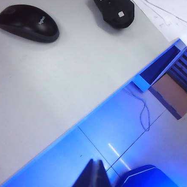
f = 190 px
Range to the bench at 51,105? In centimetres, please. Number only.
31.4

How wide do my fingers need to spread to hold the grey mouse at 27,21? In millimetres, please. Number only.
59

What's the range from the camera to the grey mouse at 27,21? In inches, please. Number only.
13.2

